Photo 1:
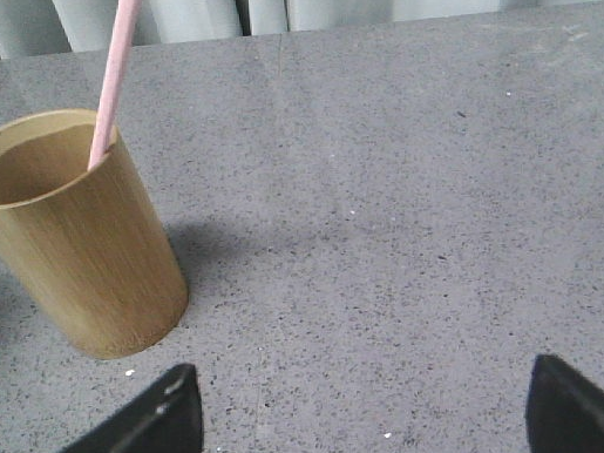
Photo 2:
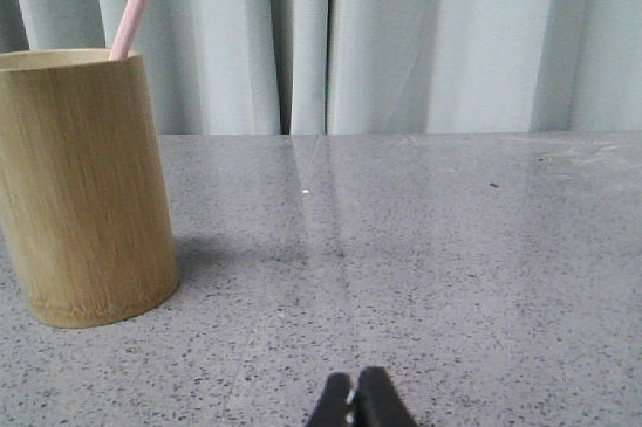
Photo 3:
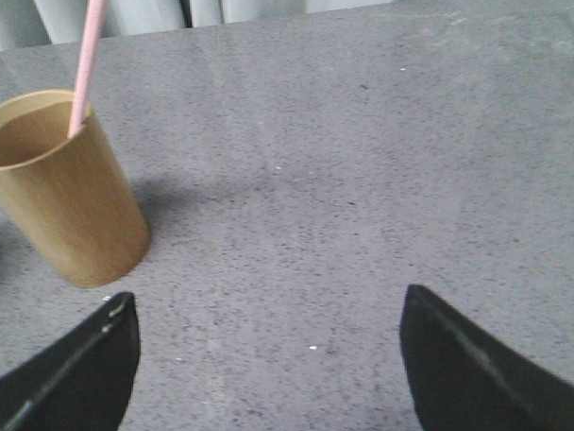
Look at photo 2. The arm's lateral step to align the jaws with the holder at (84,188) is 13.0 cm to the left.
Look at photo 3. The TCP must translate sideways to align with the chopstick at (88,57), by 10.4 cm to the left.
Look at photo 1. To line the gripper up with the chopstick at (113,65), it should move 11.4 cm to the left and 5.5 cm up.
